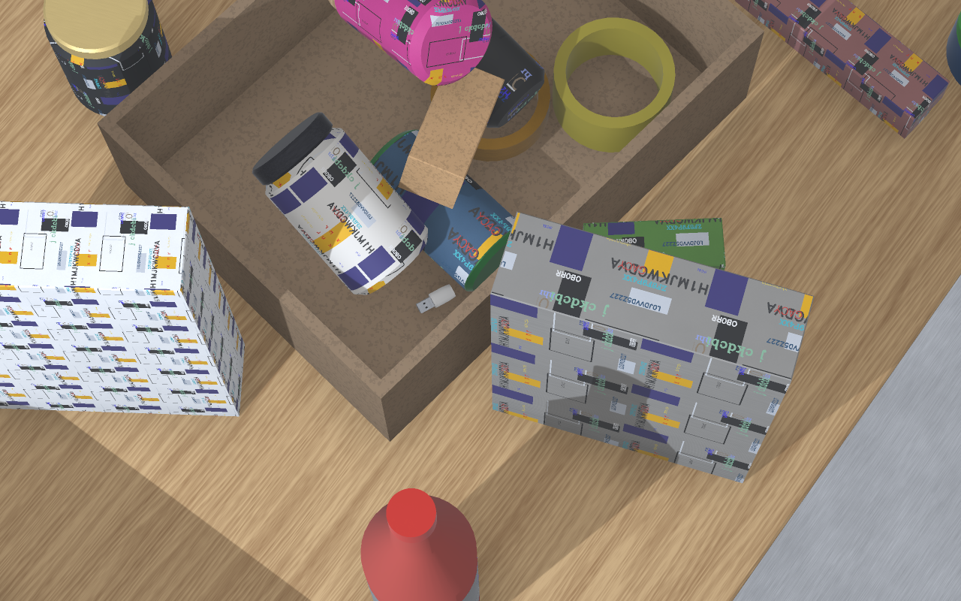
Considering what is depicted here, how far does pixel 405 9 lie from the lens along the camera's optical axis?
144.8cm

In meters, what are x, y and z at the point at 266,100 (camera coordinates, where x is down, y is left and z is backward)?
(-0.161, 0.171, -1.626)

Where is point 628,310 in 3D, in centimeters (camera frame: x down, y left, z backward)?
(0.6, -9.4, -128.0)

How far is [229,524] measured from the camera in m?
1.52

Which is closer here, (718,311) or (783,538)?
(718,311)

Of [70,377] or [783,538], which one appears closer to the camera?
[70,377]

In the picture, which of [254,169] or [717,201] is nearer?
[254,169]

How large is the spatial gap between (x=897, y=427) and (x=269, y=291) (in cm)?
98.6

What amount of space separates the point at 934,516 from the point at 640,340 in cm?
100.3

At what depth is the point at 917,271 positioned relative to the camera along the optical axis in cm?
157.7

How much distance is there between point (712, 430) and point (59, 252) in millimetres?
466

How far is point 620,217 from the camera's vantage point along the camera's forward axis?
159.0 cm

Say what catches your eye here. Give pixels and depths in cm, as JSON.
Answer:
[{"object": "jar", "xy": [341, 204], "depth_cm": 146.7}]

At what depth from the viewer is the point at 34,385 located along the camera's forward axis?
58.44 inches

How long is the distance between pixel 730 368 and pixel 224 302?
383 mm

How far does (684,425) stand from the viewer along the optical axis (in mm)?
1428

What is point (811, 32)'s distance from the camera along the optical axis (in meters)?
1.60

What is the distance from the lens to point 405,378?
1437 mm
